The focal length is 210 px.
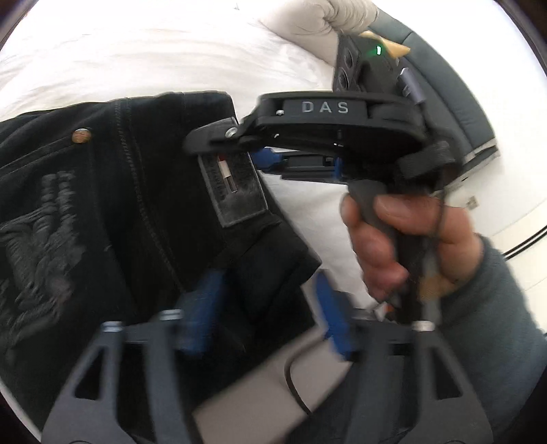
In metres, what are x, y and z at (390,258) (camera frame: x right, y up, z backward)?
(0.074, -0.023, -0.116)

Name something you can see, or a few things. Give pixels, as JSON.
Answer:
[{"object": "pants", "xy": [113, 218]}]

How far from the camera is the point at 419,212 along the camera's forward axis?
0.323ft

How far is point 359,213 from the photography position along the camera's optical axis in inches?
4.86

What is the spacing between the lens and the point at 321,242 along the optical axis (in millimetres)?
371

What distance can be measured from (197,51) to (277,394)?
22.79 inches

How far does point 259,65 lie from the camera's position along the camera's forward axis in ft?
1.29

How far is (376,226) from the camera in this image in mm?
117

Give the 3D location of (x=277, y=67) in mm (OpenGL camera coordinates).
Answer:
(13, 402, -442)

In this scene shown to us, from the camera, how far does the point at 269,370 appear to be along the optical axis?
0.22m

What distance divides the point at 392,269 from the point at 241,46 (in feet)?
1.87

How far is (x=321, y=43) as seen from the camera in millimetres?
626

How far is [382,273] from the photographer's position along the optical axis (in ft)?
0.38
